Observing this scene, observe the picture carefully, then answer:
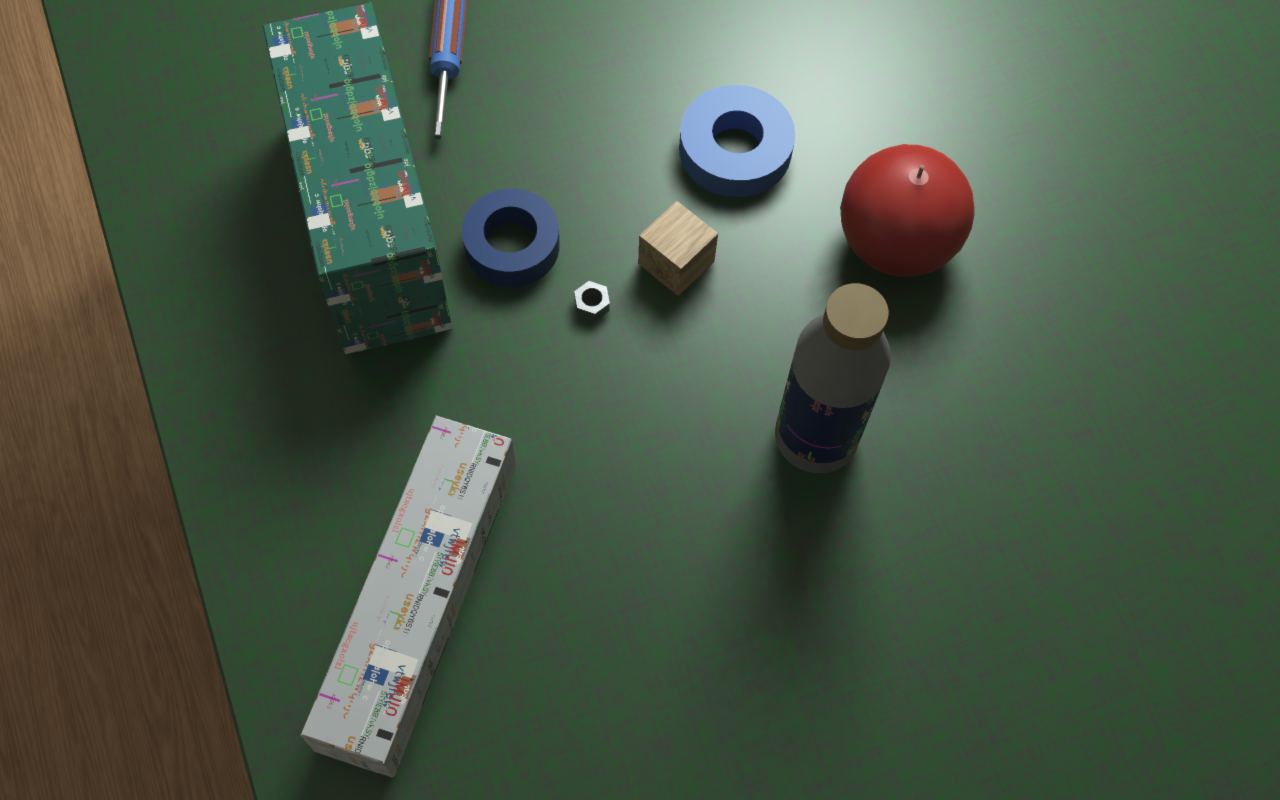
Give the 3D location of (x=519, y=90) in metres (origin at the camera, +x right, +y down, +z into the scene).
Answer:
(-0.077, -0.198, 0.944)

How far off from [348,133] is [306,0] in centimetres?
20.3

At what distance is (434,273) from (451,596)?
177 millimetres

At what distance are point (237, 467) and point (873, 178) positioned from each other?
0.396m

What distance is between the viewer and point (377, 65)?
0.834m

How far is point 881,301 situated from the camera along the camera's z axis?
2.344 feet

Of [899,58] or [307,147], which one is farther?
[899,58]

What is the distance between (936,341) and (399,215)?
0.322 meters

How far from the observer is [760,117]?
0.916 meters

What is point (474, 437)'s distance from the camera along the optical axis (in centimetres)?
79.7

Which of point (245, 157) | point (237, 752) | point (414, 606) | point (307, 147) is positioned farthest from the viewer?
point (237, 752)

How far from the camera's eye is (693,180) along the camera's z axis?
918mm

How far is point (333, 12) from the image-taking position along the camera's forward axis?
850mm

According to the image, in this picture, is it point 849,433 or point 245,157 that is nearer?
point 849,433

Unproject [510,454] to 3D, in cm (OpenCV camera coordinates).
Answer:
(-7.1, 3.0, 80.7)

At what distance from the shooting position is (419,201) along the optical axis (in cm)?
79.7

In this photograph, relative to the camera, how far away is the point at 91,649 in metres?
1.427
